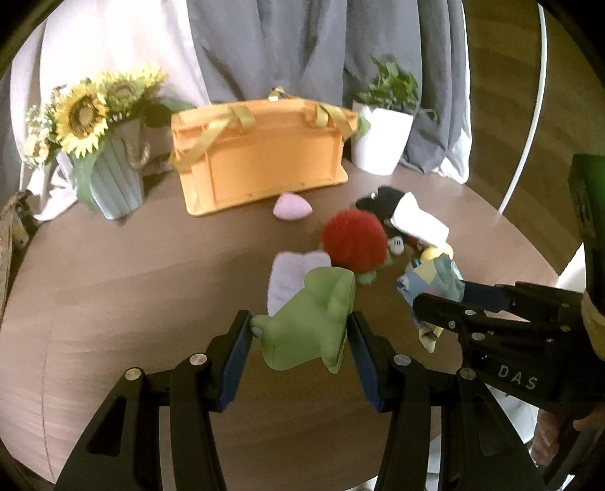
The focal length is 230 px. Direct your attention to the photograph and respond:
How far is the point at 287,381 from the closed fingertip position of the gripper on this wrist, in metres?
0.083

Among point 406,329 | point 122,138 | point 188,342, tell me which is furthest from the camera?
point 122,138

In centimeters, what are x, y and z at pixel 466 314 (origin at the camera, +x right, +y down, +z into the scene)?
(9.1, 3.1, 10.1)

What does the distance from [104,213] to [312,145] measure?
1.300 feet

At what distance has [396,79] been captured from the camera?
33.3 cm

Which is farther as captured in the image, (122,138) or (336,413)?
(122,138)

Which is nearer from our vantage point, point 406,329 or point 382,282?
point 406,329

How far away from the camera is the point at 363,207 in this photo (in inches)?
13.20

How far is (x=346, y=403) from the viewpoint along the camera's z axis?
0.162 m

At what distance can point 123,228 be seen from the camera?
30.5 cm

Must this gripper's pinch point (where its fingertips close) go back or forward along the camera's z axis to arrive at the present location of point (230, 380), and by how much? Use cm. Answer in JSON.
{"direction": "back", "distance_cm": 5.7}

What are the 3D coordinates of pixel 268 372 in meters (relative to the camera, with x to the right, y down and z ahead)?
(-0.027, 0.098, 0.180)

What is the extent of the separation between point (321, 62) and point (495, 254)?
519mm

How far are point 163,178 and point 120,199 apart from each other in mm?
144

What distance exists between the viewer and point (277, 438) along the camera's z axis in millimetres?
138

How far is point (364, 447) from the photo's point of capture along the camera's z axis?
0.132 metres

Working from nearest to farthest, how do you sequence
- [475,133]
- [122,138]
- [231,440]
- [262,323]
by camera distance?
[262,323] < [231,440] < [122,138] < [475,133]

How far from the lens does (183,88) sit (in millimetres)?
338

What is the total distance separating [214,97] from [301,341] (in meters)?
0.575

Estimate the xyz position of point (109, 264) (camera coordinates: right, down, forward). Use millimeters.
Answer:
(-272, 11, 249)

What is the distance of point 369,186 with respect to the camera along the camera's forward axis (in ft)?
1.421

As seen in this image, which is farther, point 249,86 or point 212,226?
point 249,86

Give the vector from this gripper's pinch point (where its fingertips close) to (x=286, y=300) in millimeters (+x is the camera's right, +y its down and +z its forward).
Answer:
(-11, 0, 55)

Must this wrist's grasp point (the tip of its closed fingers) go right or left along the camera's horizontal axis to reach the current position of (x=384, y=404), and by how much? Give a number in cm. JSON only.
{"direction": "right", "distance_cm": 2.7}

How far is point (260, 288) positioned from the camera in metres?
0.244

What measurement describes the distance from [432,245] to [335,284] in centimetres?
21.2

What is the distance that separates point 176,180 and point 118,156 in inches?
6.71
